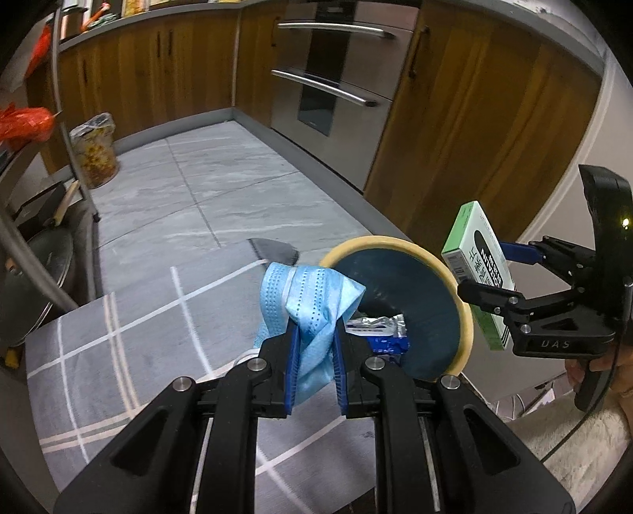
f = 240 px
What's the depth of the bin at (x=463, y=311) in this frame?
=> Approx. 12.8 inches.
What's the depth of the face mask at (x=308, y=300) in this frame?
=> Approx. 4.5 inches.
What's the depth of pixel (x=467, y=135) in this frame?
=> Approx. 15.5 inches.
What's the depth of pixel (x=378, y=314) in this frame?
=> Approx. 20.4 inches.
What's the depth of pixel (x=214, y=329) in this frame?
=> Approx. 11.3 inches.
